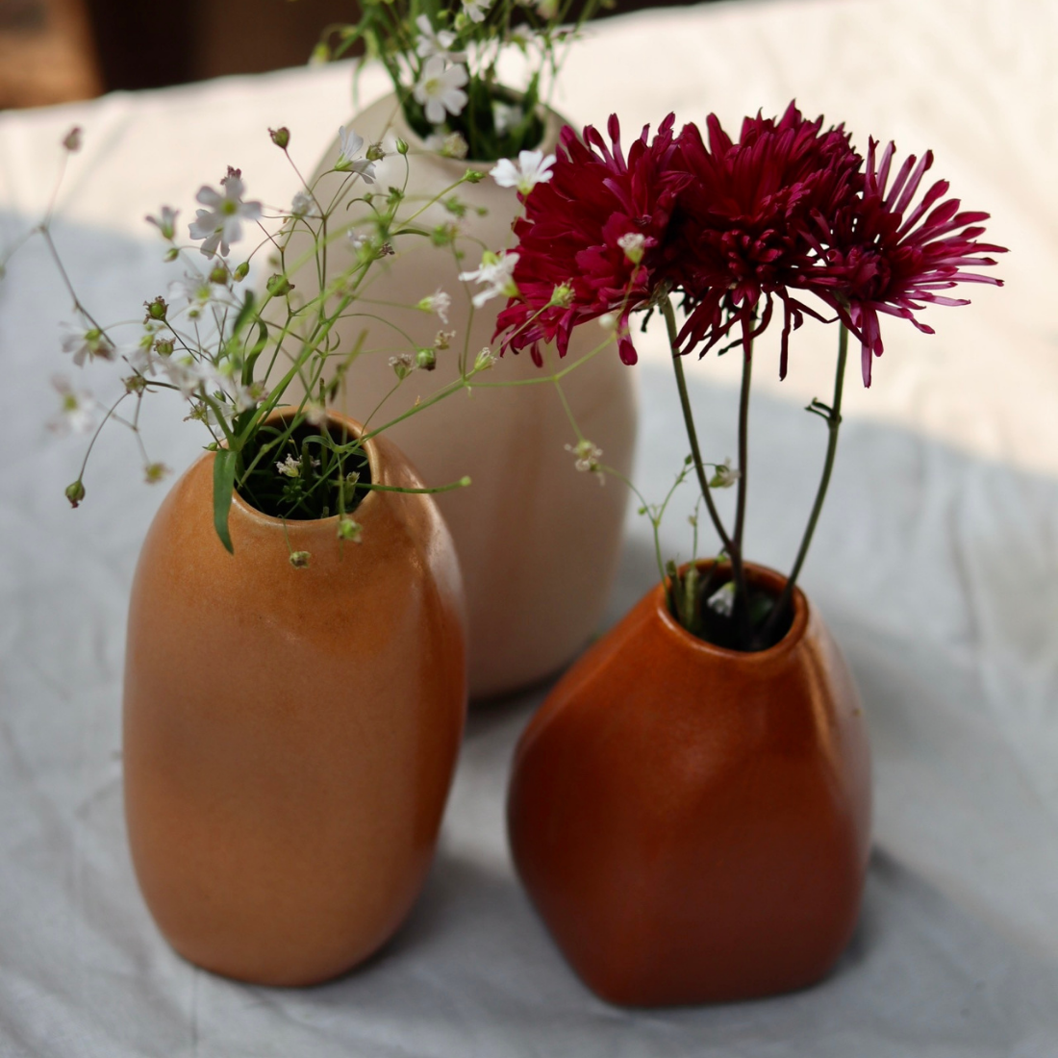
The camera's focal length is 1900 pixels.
| distance from camera to the magenta chrysanthemum flower at (754, 221) (mm) | 450 |
| width of the dark orange faceted vase at (695, 811) (mm) | 103 |
| the tall cream ceramic vase at (491, 430) actual length (mm) | 187 |
| the vase rim at (422, 148) size along longest axis (mm) | 63 |
| the magenta chrysanthemum flower at (754, 221) tip-to-tip length (mm) | 63 |
| the green flower stem at (824, 480) distance from lens (mm) | 504 |
